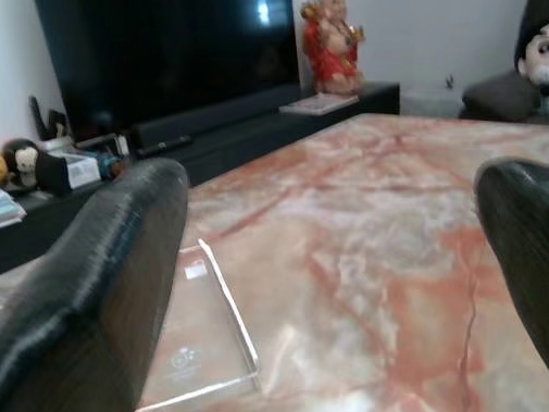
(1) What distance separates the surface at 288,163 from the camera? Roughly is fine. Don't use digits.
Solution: Sixty-eight centimetres
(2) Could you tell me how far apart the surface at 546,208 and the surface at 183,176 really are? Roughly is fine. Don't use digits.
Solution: Seven centimetres
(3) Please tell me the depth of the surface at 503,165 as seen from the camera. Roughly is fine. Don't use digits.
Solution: Nine centimetres
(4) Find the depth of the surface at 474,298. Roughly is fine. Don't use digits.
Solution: Thirty-four centimetres
